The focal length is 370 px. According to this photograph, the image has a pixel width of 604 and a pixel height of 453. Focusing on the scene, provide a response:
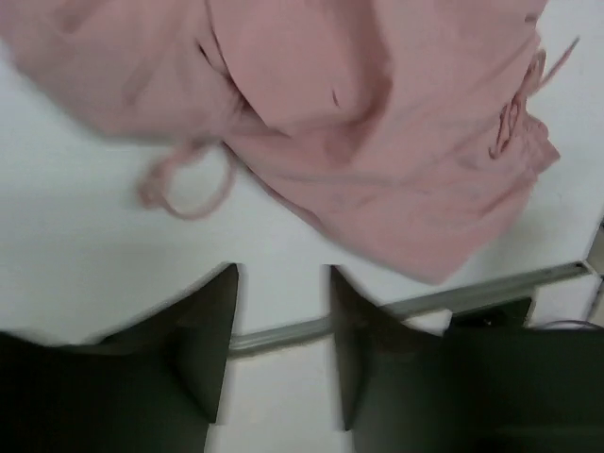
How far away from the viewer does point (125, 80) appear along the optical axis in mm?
250

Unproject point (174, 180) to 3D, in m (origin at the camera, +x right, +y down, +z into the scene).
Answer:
(-0.102, -0.042, 0.312)

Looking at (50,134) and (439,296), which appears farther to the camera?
(439,296)

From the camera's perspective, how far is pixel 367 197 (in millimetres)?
393

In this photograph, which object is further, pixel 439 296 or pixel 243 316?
pixel 439 296

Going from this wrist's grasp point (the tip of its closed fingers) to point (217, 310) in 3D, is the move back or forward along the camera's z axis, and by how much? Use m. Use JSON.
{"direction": "back", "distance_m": 0.048}

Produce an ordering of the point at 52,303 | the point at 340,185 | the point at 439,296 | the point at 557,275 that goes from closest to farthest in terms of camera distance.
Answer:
the point at 52,303
the point at 340,185
the point at 439,296
the point at 557,275

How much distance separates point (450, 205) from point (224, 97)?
30.9cm

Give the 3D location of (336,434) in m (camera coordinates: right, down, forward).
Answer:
(0.010, 0.049, 0.089)

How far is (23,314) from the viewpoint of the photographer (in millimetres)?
301

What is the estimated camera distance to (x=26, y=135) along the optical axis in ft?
0.848

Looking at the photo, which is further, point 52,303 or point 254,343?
point 254,343

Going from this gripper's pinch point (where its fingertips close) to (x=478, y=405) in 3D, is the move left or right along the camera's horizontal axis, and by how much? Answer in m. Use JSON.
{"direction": "right", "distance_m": 0.020}

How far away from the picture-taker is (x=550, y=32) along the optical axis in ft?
1.417

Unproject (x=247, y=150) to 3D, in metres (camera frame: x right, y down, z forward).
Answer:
(-0.040, -0.068, 0.317)

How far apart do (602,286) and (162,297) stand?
815 millimetres

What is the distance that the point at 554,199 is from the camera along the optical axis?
1.831 ft

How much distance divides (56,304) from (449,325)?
506 millimetres

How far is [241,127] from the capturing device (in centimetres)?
30.6

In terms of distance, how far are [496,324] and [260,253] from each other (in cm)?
43.9

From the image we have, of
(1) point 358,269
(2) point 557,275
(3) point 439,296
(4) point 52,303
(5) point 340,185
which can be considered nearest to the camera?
(4) point 52,303

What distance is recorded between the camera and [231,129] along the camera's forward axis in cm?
30.3

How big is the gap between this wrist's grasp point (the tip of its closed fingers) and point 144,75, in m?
0.188

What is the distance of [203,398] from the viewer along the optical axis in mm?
87

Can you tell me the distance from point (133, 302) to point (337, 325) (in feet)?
0.983

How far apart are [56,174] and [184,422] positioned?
26.6 centimetres

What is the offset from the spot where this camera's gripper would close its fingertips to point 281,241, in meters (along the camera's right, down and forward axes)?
(-0.008, -0.006, 0.229)
